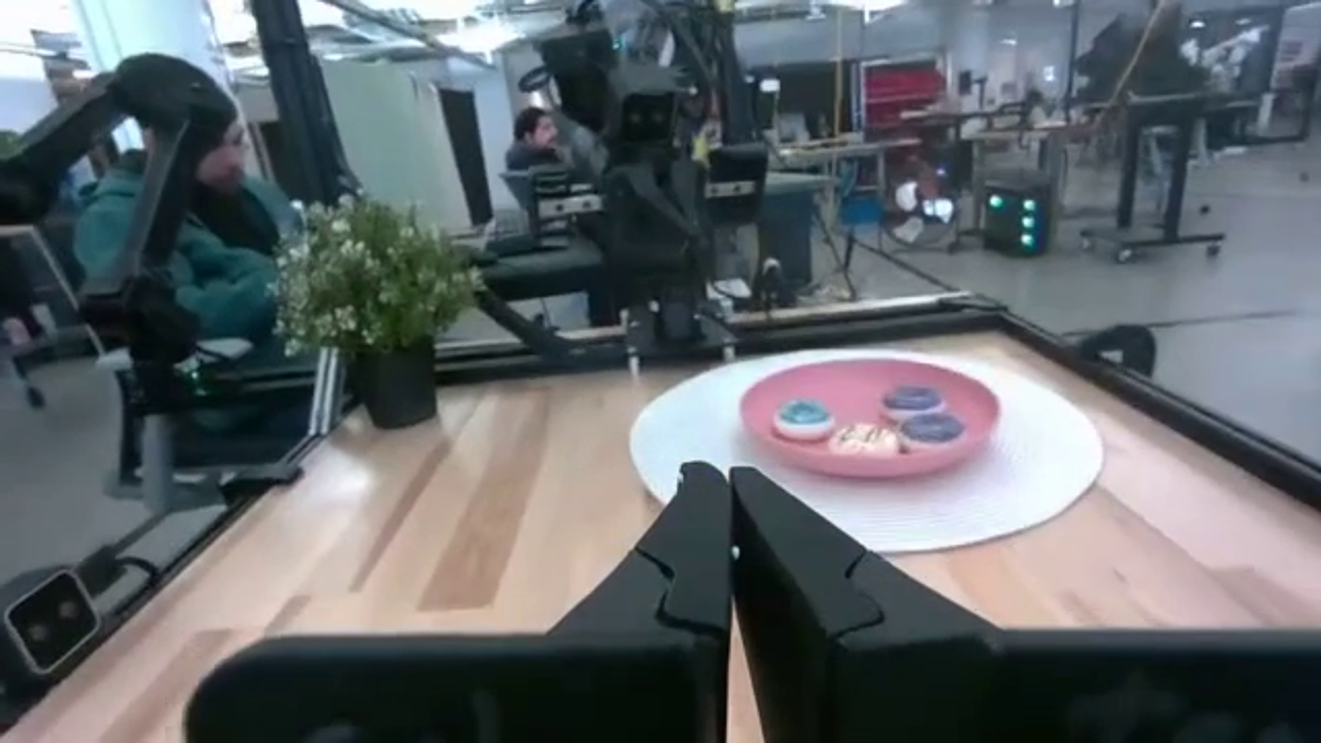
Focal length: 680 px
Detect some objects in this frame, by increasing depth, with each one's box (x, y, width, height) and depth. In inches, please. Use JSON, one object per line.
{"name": "white round placemat", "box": [630, 351, 472, 202], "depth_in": 18.9}
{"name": "donut", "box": [898, 413, 68, 39], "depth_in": 19.1}
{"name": "donut", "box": [830, 423, 72, 35], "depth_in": 19.1}
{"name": "donut", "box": [774, 400, 62, 42], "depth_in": 20.9}
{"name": "donut", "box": [881, 386, 64, 35], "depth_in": 21.1}
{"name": "potted plant", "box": [275, 198, 206, 231], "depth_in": 22.4}
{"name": "pink plate", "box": [741, 359, 258, 120], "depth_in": 22.9}
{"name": "office chair", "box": [1077, 324, 81, 54], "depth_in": 24.3}
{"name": "black rolling cart", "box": [1082, 93, 142, 169], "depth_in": 135.4}
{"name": "black computer tower", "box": [982, 171, 73, 87], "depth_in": 144.0}

